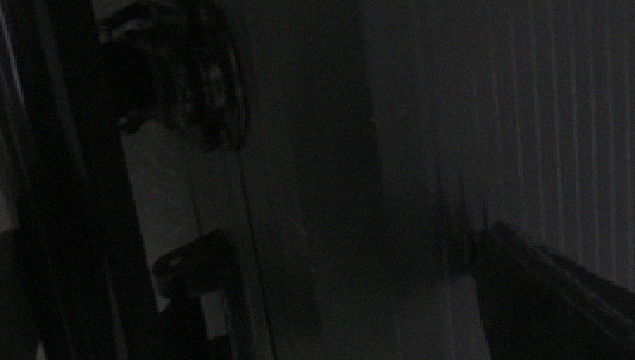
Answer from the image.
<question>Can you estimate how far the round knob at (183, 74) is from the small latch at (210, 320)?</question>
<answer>Approx. 0.058 meters</answer>
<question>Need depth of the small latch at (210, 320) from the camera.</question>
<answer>Approx. 0.170 meters</answer>
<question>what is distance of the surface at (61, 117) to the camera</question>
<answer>Approx. 0.115 meters</answer>
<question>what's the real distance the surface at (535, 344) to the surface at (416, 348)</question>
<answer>Approx. 0.033 meters</answer>
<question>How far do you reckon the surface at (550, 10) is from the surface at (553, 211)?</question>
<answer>Approx. 0.040 meters</answer>
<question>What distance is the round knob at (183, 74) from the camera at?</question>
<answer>Approx. 0.138 meters</answer>
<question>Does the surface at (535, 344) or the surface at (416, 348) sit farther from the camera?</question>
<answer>The surface at (416, 348)</answer>
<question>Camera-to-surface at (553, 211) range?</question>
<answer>Approx. 0.162 meters</answer>
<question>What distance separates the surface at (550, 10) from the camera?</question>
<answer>Approx. 0.150 meters</answer>
